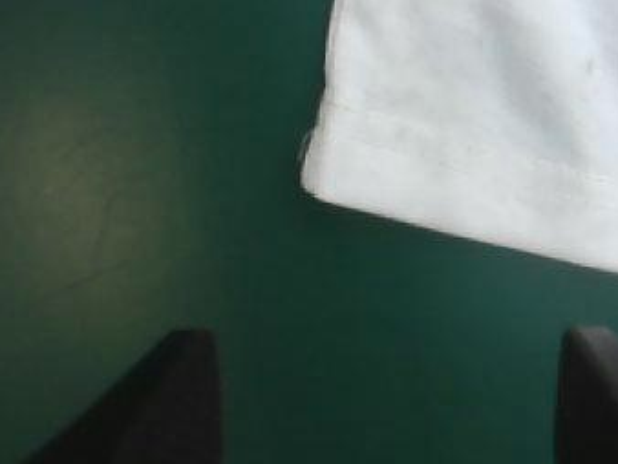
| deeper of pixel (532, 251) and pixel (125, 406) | Pixel (532, 251) |
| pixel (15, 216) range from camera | 24.1 cm |
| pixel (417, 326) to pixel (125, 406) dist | 14.6 cm |
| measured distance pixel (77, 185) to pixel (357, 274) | 7.5 cm |
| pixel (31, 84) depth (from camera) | 23.2 cm |
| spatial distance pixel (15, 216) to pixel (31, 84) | 3.5 cm |
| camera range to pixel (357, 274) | 23.4 cm |
